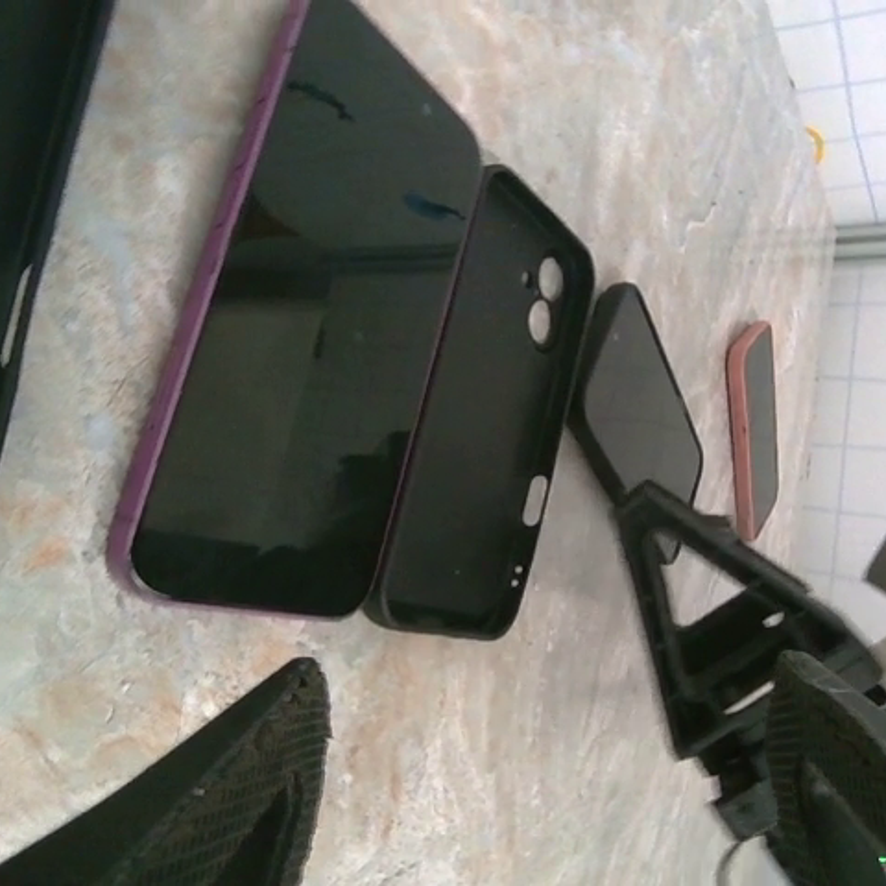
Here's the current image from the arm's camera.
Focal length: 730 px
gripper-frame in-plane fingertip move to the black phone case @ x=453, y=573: 1.2 inches to the left, 2.8 inches down.
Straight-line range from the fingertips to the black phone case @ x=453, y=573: 5.6 inches.
